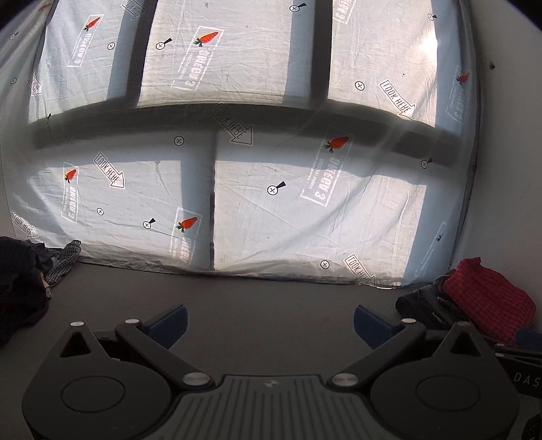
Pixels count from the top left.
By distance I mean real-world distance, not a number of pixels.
(1) Please determine how far apart pixel (x=271, y=38) and pixel (x=129, y=142) are. A rough figure will do.
Solution: 51cm
(2) Let me know the depth of pixel (x=145, y=303). A rough figure will do.
Solution: 62cm
(3) Which object has the greater depth, pixel (x=271, y=38) or pixel (x=129, y=142)?
Solution: pixel (x=129, y=142)
(4) Quick check: how far is pixel (x=453, y=177) from pixel (x=230, y=135)? A rough figure will do.
Solution: 73cm
(5) Is pixel (x=96, y=146) at less than 100cm from the camera? Answer yes or no.
Solution: yes
